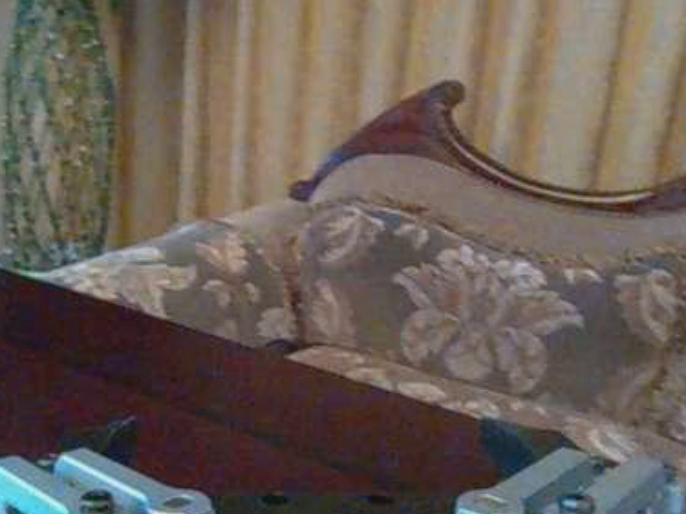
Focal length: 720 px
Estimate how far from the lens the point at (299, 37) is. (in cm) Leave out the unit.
223.3

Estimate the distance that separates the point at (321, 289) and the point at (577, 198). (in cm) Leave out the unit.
53.2

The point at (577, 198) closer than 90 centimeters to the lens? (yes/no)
No

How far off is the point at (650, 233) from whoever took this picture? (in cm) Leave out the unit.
135.1

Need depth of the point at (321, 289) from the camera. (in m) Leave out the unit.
1.353

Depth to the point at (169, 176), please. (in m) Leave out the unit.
2.566

